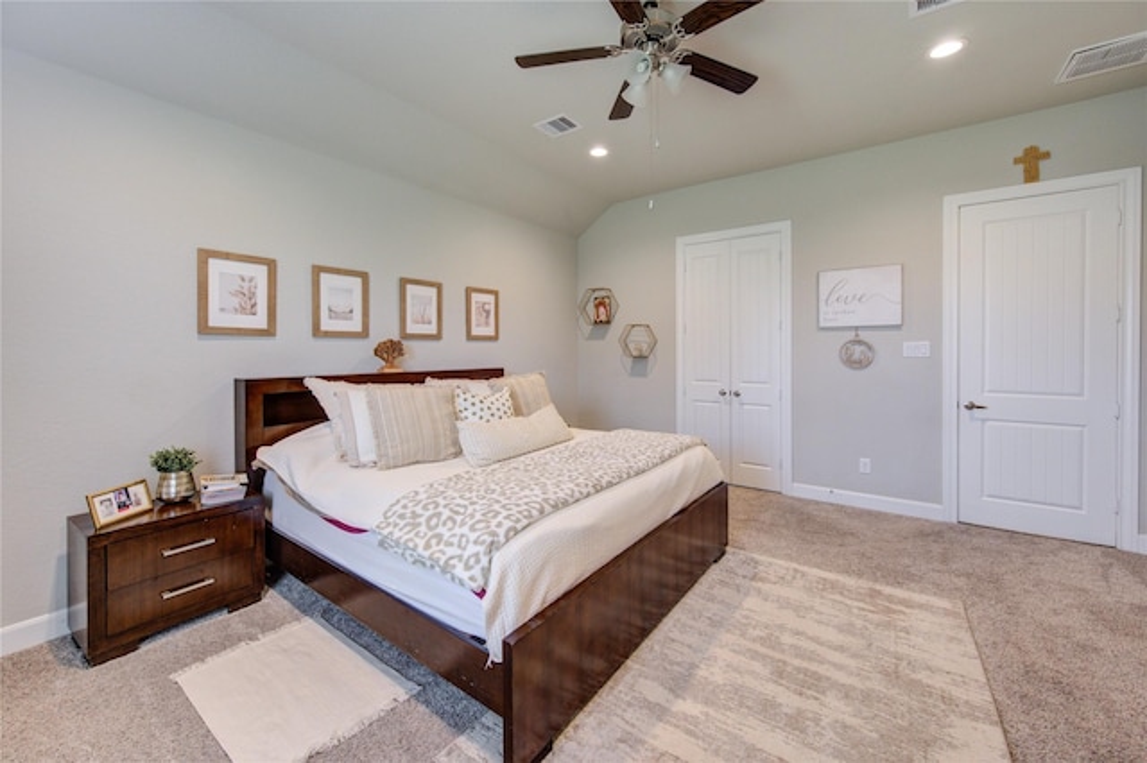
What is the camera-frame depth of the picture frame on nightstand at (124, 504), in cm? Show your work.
Edges: (88, 513), (150, 492)
True size parallel to the image plane ~ 28.4 cm
Size in pixels = sqrt((150 - 88)**2 + (513 - 492)**2) = 65 px
Focal length ~ 480 px
Depth = focal length * true size / size in pixels = 480 * 28.4 / 65 = 209.7 cm
